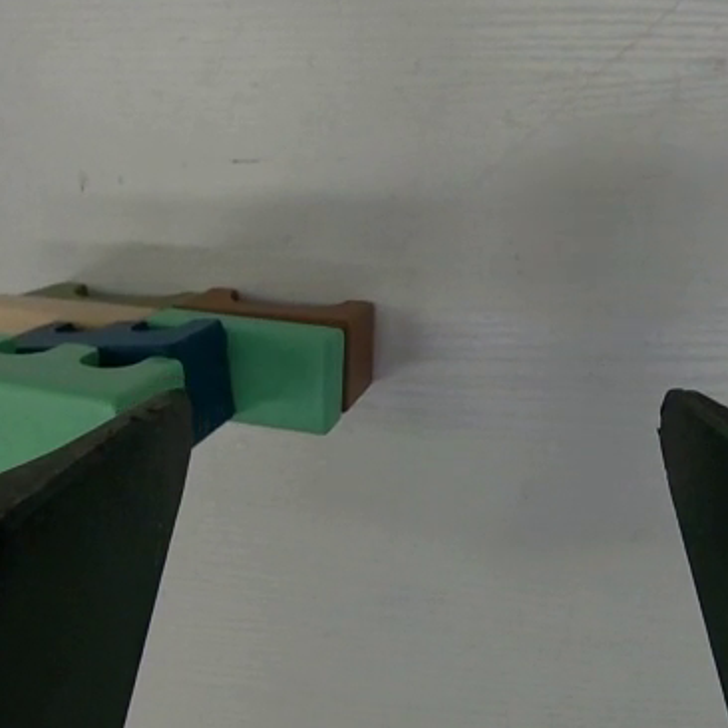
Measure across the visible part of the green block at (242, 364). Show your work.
True size ≈ 2.9 cm
Edges: (236, 419), (249, 318)
Size in pixels = sqrt((249 - 236)^2 + (419 - 318)^2) = 102 px
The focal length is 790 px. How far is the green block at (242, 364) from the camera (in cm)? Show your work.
Depth = focal length * true size / size in pixels = 790 * 2.9 / 102 = 22.5 cm
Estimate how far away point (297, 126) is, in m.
0.25
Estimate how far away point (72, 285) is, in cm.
27.2
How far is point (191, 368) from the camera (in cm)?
20.0
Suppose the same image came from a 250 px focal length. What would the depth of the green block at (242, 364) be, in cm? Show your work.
Depth = focal length * true size / size in pixels = 250 * 2.9 / 102 = 7.1 cm
